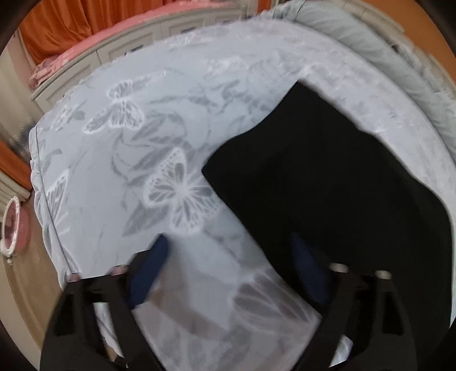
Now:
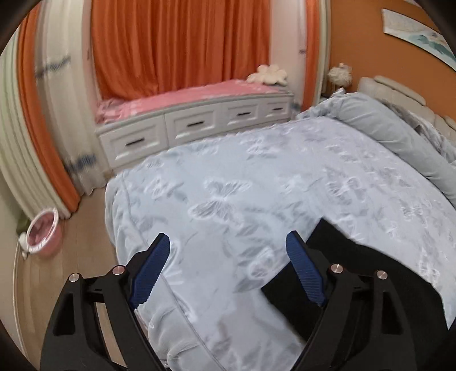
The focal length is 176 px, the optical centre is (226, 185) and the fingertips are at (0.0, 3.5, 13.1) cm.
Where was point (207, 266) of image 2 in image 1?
[91, 196]
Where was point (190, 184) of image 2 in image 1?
[93, 98]
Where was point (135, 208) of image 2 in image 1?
[42, 151]
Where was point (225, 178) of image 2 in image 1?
[132, 77]
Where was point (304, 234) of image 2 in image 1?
[244, 120]
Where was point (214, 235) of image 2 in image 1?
[104, 148]
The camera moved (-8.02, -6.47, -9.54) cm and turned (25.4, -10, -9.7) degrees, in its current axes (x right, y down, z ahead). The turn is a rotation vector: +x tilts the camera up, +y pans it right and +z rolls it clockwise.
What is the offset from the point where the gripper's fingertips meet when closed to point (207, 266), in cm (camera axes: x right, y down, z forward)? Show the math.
In image 1: (91, 196)
Lens distortion: too large to triangulate
Depth ≈ 23.1 cm
Right of the camera ≈ -2.8 cm
Down from the camera ≈ 11.5 cm
From the fingertips = (right, down, depth) - fingertips = (-2.8, 11.5, 23.1) - (0.0, 3.5, 13.1) = (-2.8, 8.0, 10.0) cm
Between the fingers? no
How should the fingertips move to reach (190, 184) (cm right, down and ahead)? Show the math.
In image 1: (93, 98)
Lens distortion: too large to triangulate
Depth ≈ 37.5 cm
Right of the camera ≈ -7.8 cm
Down from the camera ≈ -0.3 cm
From the fingertips = (right, down, depth) - fingertips = (-7.8, -0.3, 37.5) - (0.0, 3.5, 13.1) = (-7.8, -3.8, 24.4) cm
Between the fingers? no
